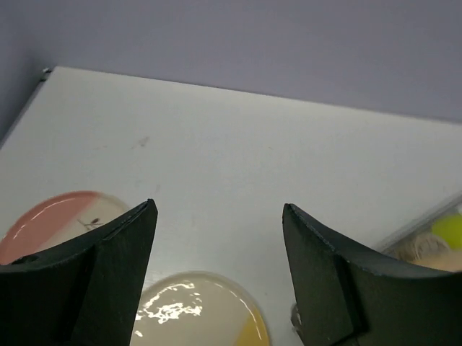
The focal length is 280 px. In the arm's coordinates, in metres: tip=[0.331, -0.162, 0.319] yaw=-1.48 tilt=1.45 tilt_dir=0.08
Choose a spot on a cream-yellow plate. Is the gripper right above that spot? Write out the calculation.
Cream-yellow plate: pixel (191, 309)
Spot straight below the gripper: (201, 299)
Offset right in the image: about -0.013 m
Offset up in the image: about -0.014 m
Image right, in the arm's axes = (cos(yaw), sin(yaw)) = (cos(-1.48), sin(-1.48)) = (0.091, -0.996)
Image up, in the arm's axes = (-sin(yaw), cos(yaw)) = (0.996, 0.091)
Move = offset right * image right + offset up * image up = -0.013 * (0.091, -0.996) + (-0.014) * (0.996, 0.091) = (-0.015, 0.012) m
New position = tip + move = (0.331, -0.162) + (-0.015, 0.012) = (0.316, -0.150) m
Distance to move = sqrt((-0.015)^2 + 0.012^2) = 0.019 m
Lined up (within 0.02 m)? 0.019 < 0.02, so yes
